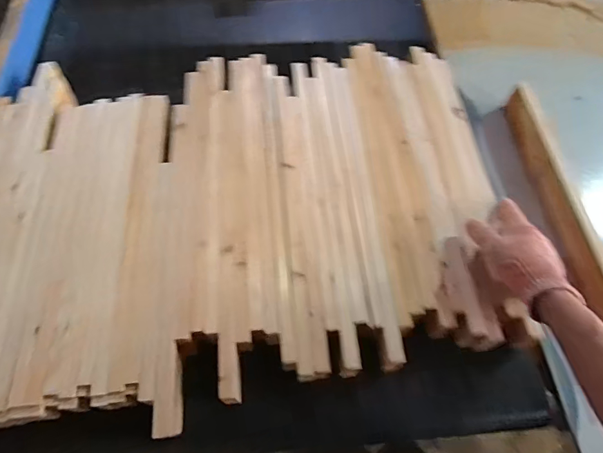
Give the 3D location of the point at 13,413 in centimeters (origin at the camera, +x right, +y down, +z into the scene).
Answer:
(-32.8, 21.3, 47.4)

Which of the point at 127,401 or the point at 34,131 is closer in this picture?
the point at 127,401

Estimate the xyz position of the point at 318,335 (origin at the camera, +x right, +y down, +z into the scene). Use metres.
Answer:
(0.021, 0.135, 0.520)

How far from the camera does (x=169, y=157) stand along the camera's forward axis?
0.64 m

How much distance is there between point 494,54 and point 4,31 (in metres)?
0.91

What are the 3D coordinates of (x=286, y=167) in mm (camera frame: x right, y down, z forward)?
(-23, -90, 635)

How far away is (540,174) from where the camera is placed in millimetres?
675

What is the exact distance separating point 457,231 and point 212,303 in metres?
0.35

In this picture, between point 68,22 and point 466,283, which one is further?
point 68,22

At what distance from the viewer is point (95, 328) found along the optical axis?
0.52m

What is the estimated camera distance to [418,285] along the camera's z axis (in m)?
0.56

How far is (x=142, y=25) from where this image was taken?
0.84 m

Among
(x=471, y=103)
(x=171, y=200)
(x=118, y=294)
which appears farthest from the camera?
(x=471, y=103)

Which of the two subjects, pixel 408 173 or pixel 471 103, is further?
pixel 471 103

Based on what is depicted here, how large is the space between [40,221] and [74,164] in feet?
0.34

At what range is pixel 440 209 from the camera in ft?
2.00

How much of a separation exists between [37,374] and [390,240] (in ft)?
1.54

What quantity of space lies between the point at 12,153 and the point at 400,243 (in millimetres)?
596

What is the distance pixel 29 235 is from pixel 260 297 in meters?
0.33

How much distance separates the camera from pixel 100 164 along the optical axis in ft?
2.08

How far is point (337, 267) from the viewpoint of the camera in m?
0.56

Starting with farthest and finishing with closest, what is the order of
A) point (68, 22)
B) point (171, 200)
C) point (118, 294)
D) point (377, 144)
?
point (68, 22)
point (377, 144)
point (171, 200)
point (118, 294)

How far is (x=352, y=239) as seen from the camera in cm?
58.4
